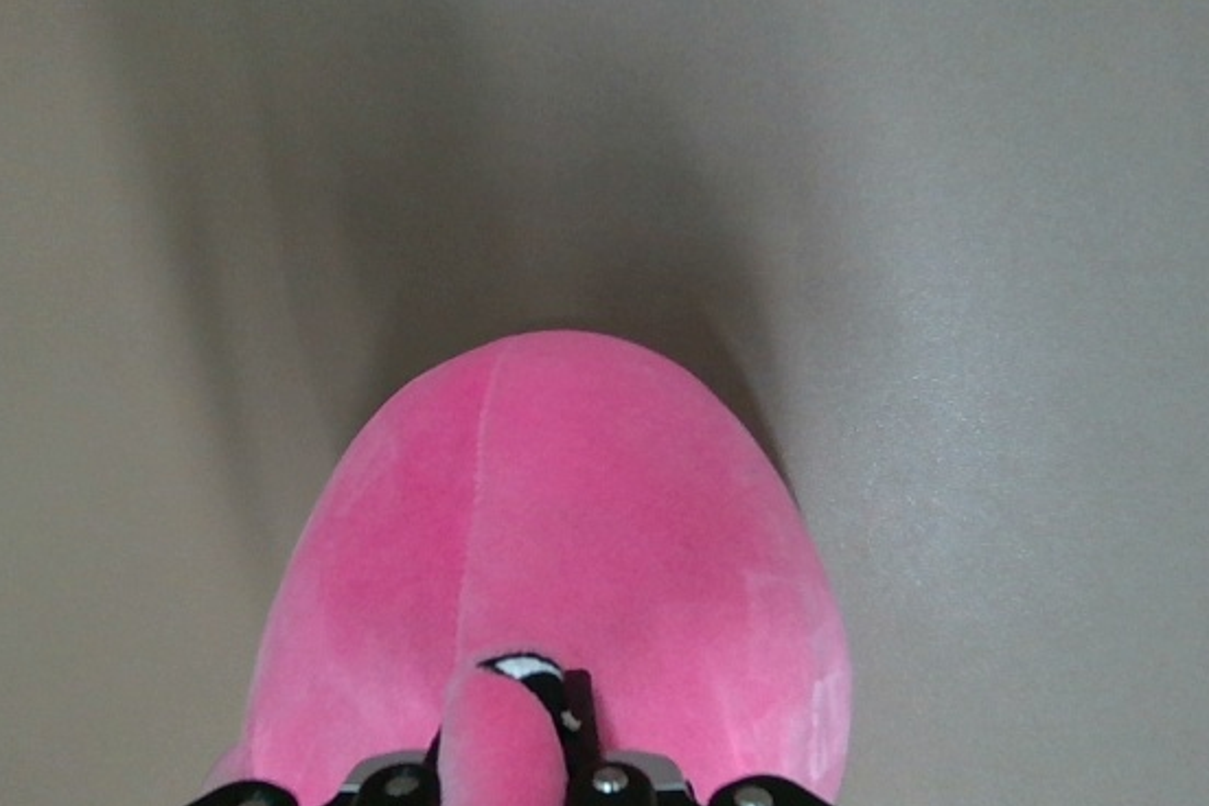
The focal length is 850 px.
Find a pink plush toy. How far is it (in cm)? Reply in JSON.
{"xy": [557, 500], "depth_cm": 18.6}
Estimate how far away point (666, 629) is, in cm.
17.2
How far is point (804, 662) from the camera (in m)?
0.200
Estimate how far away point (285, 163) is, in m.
0.299
